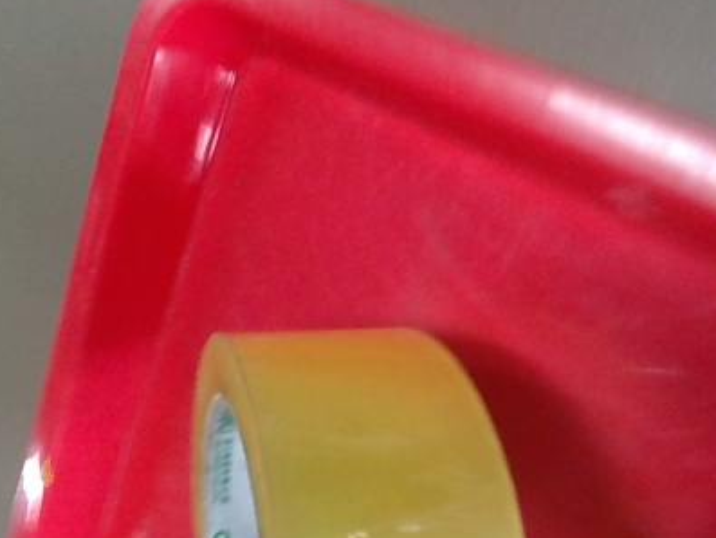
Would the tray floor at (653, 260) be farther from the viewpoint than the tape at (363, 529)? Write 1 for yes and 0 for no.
1
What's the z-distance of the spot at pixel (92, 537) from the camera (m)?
0.303
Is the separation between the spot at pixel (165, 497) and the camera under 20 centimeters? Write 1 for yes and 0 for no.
0
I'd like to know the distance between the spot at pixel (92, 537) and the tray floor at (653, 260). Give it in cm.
26.1
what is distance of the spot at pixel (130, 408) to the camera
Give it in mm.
284
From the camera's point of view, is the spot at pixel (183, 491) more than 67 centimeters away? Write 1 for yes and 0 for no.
0
